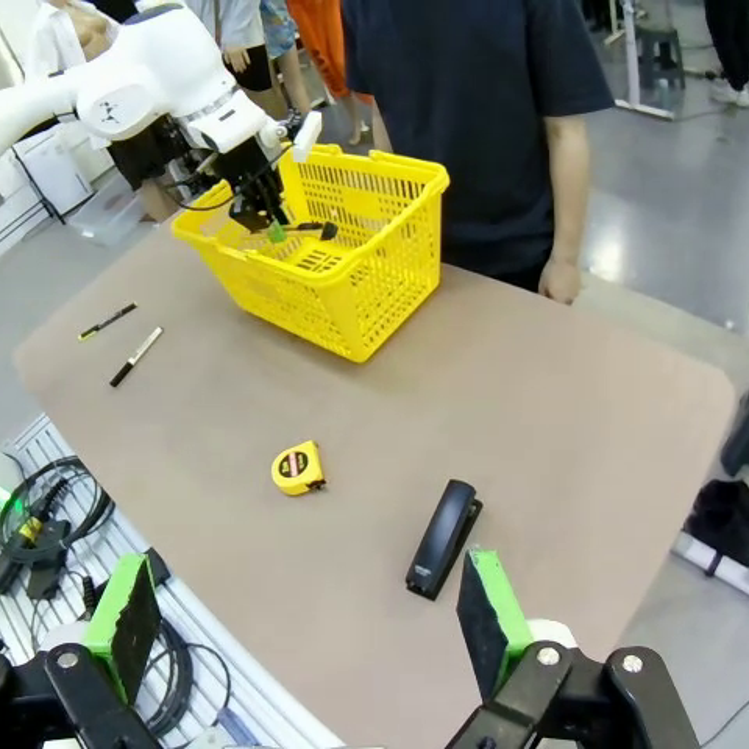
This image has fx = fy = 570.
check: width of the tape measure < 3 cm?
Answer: No.
